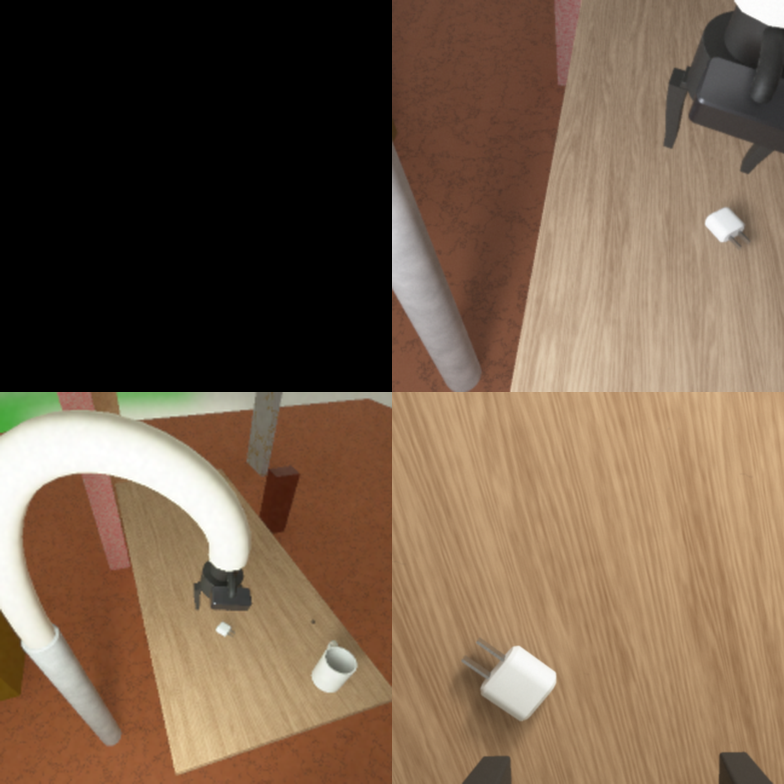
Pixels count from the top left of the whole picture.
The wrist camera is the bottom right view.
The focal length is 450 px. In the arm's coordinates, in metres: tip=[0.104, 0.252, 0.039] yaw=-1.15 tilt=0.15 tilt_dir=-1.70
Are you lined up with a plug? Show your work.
Plug: at (514, 680)
Where the gripper would land: (585, 643)
Offset right in the image ≈ -0.038 m
Offset up in the image ≈ -0.011 m
Image right, in the arm's axes = (cos(yaw), sin(yaw)) = (cos(-1.15), sin(-1.15)) = (0.408, -0.913)
Image up, in the arm's axes = (-sin(yaw), cos(yaw)) = (0.913, 0.408)
Move = offset right * image right + offset up * image up = -0.038 * (0.408, -0.913) + (-0.011) * (0.913, 0.408) = (-0.026, 0.030) m
Target = tip + move = (0.104, 0.252) + (-0.026, 0.030) = (0.078, 0.282) m
Distance to move = sqrt((-0.026)^2 + 0.030^2) = 0.040 m
Lined up (within 0.02 m)? 0.040 >= 0.02, so no
